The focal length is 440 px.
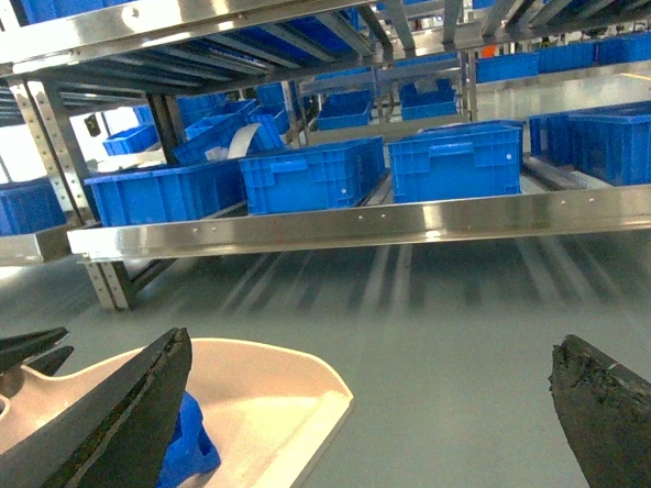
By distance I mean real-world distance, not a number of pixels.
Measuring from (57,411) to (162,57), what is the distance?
126.4 cm

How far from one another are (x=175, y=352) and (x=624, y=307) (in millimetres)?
1244

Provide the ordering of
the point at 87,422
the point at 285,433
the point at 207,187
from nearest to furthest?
the point at 87,422
the point at 285,433
the point at 207,187

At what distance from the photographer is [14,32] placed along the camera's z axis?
1.15 metres

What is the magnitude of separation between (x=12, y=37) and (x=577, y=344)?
58.51 inches

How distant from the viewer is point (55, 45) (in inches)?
44.62

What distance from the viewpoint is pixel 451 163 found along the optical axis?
1090 mm

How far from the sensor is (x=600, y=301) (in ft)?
3.60

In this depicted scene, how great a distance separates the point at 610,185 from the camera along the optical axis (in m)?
1.11

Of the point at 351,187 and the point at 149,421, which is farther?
the point at 351,187

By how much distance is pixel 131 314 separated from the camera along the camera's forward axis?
1.53 meters

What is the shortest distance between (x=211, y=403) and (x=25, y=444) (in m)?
0.25

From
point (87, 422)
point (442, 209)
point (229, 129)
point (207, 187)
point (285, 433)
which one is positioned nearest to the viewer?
point (87, 422)

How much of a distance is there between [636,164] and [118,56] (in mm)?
1329

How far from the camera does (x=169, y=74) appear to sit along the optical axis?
164.6cm

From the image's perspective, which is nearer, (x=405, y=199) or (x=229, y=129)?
(x=405, y=199)

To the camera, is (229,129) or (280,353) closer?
(280,353)

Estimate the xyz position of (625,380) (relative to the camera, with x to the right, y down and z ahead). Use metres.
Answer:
(0.057, 0.026, 0.081)

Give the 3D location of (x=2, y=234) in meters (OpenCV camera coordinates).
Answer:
(-1.054, -0.031, 1.432)

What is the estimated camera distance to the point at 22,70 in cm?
120.6

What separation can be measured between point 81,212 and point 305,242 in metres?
0.82

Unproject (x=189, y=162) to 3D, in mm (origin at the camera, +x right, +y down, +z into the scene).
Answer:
(-542, -328, 1757)

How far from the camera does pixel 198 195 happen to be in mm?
1276
